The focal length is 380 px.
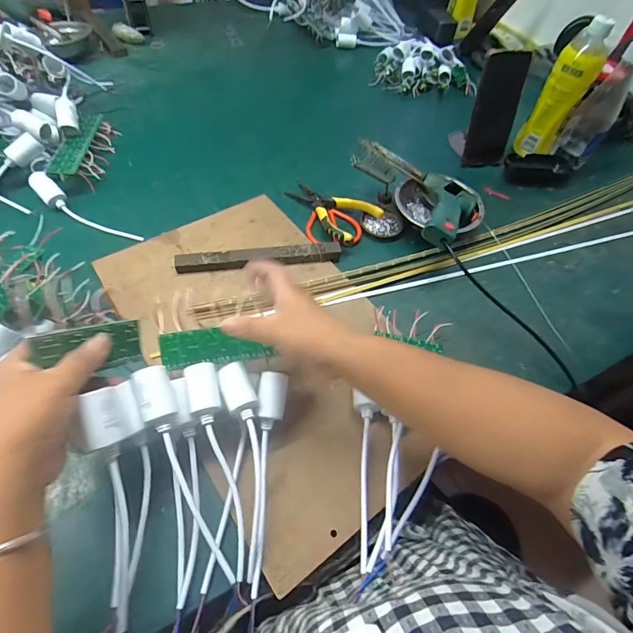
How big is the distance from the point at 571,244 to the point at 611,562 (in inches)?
17.91

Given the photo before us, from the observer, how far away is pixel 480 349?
1.496 feet

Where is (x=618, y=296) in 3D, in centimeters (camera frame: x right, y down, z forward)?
(38.7, -2.6, 48.7)

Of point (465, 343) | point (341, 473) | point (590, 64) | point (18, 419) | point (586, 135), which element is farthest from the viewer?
point (586, 135)

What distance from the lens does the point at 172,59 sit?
0.788 meters

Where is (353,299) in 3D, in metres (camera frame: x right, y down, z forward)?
(0.047, -0.021, 0.489)

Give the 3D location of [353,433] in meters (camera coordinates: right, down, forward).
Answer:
(0.038, 0.120, 0.392)

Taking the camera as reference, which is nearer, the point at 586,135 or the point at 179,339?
the point at 179,339

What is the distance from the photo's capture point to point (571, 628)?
0.188m

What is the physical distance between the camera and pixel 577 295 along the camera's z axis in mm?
504

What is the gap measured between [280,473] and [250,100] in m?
0.667

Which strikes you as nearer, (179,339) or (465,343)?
(179,339)

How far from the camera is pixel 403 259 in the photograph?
529 mm

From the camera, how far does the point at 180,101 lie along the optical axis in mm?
713

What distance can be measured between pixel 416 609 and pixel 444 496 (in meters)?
0.375

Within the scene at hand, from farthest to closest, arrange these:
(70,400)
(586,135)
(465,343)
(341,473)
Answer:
1. (586,135)
2. (465,343)
3. (341,473)
4. (70,400)

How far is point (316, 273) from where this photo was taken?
1.655ft

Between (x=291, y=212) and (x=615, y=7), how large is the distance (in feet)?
2.427

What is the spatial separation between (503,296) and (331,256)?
23.1 centimetres

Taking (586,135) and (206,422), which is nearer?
(206,422)

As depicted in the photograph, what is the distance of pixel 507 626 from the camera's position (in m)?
0.195

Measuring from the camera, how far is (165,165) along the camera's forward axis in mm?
611

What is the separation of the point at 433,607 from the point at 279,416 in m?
0.191
